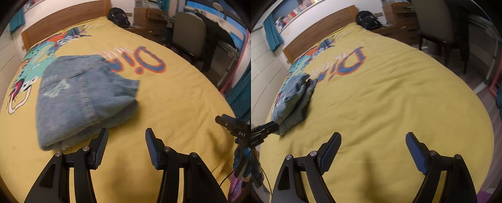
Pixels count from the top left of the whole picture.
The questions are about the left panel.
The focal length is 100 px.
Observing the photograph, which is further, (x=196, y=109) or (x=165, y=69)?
(x=165, y=69)

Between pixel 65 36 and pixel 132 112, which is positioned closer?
pixel 132 112

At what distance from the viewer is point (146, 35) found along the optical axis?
1.30 metres

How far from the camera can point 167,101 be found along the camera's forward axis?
0.23 meters

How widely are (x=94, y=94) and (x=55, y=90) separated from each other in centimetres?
10.0

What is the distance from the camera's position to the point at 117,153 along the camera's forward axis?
0.16m

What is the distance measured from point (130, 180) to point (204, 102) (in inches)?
11.53

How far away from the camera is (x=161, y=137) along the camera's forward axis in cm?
18.1

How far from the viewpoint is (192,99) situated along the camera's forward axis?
23.4 centimetres

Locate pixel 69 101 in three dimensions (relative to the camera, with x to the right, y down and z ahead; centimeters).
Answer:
(-9.9, -0.8, 15.0)

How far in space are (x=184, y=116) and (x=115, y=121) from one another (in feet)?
0.55

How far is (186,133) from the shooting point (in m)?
0.18

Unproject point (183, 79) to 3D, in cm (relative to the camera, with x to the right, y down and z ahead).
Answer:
(20.0, -9.2, 28.6)

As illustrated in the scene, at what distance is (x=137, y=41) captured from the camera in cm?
50.0

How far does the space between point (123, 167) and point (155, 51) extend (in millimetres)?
484

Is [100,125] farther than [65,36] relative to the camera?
No

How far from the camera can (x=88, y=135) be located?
0.17 metres
